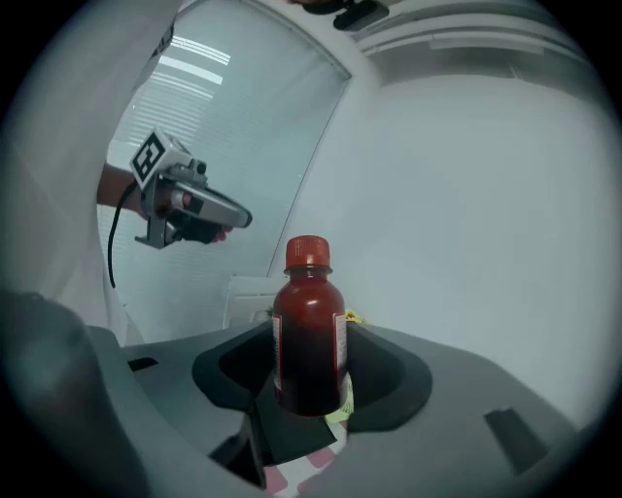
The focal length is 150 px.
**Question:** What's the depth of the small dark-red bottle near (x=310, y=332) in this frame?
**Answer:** 3.5 inches

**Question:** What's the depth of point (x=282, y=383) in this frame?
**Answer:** 3.4 inches

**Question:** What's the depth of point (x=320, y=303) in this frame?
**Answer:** 3.7 inches

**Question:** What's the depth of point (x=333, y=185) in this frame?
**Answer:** 28.9 inches

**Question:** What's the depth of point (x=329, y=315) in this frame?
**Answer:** 3.6 inches

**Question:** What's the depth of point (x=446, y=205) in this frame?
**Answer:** 16.8 inches

